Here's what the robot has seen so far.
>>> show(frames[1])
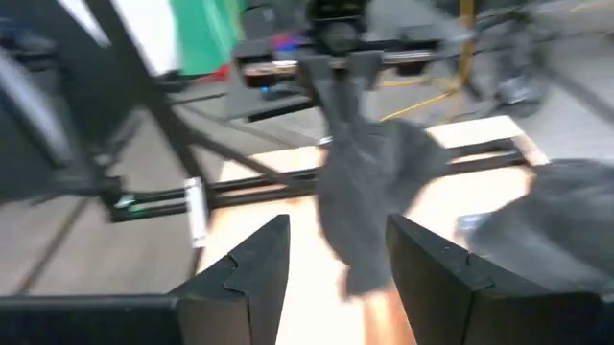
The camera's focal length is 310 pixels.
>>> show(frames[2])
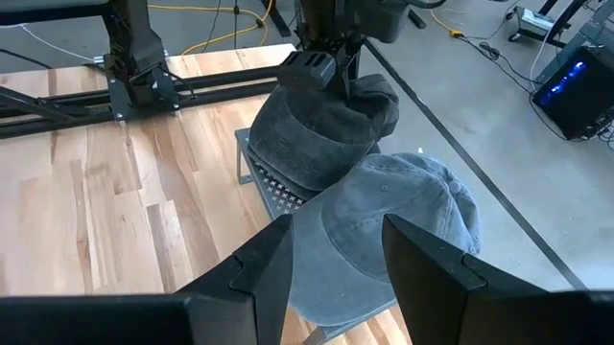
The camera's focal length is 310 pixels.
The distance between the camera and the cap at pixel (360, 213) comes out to 1 foot.
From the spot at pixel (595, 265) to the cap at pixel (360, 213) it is 7 feet.
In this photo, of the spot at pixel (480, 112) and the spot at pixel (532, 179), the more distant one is the spot at pixel (480, 112).
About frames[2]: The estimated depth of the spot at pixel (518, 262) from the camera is 5 feet.
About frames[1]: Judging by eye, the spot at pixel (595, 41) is 9 feet from the camera.
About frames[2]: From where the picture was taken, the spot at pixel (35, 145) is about 2 feet away.
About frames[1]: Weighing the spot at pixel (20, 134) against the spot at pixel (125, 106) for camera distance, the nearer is the spot at pixel (20, 134).
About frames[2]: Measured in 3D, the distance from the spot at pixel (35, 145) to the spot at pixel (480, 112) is 8 feet.
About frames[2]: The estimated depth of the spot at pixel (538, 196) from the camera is 6 feet.
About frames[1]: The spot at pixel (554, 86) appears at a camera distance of 7 feet.
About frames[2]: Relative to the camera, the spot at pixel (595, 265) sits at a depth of 5 feet.
